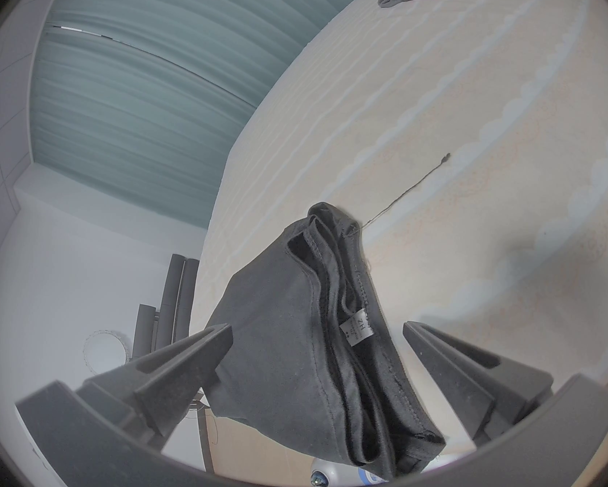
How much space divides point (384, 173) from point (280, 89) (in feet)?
2.646

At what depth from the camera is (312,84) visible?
36.2cm

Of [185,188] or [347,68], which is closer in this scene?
[347,68]

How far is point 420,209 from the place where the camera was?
0.114m

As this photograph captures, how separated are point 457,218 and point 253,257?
276 mm

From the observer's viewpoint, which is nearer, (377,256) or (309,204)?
(377,256)

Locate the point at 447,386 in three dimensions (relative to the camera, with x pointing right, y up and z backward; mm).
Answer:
(52, -54, -49)

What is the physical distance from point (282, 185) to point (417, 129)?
21.5cm

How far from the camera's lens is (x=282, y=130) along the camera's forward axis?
40.3cm

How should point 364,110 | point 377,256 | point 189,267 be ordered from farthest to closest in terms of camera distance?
point 189,267
point 364,110
point 377,256

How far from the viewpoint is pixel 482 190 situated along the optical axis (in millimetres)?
82

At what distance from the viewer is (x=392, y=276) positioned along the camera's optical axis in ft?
0.392

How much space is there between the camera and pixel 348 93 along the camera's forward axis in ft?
0.746

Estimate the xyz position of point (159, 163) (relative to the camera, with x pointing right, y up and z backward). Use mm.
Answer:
(-1415, 759, -1482)

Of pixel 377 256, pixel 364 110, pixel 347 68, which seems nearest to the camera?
pixel 377 256

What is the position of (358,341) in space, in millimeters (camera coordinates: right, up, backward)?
(36, -66, -115)

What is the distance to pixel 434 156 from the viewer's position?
0.111 metres

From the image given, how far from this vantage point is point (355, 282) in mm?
133

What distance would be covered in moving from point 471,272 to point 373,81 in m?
0.254

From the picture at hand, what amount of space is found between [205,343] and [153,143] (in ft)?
6.715

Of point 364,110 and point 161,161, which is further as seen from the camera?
point 161,161

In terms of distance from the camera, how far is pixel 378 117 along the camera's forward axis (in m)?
0.168

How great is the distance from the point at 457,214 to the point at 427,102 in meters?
0.114
